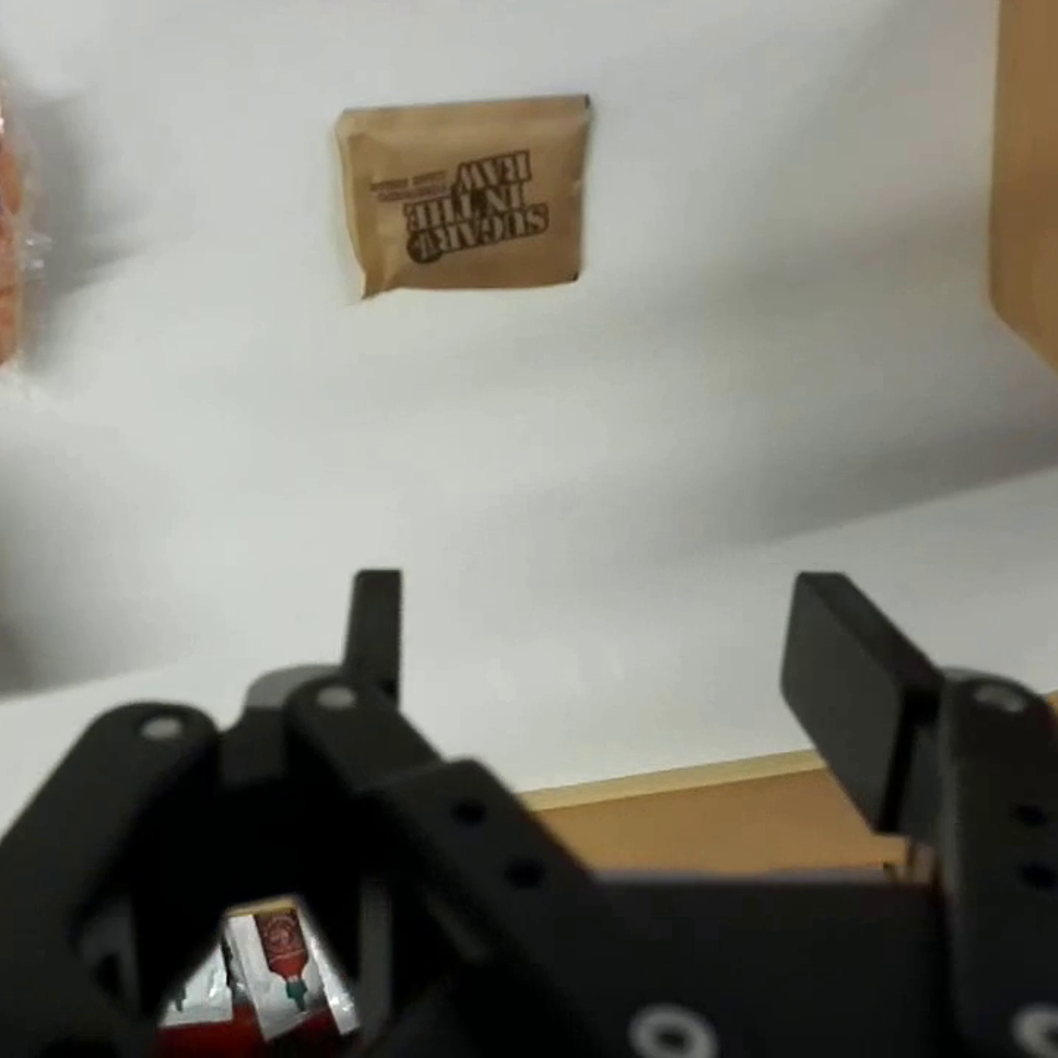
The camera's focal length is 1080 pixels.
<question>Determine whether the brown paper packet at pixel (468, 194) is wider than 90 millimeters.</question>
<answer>Nope</answer>
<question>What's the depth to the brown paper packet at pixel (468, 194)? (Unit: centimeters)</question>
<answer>28.6 centimeters</answer>
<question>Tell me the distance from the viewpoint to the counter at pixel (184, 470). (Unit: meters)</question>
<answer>0.341 meters</answer>
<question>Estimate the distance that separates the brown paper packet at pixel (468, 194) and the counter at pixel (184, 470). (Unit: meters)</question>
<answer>0.124 meters</answer>
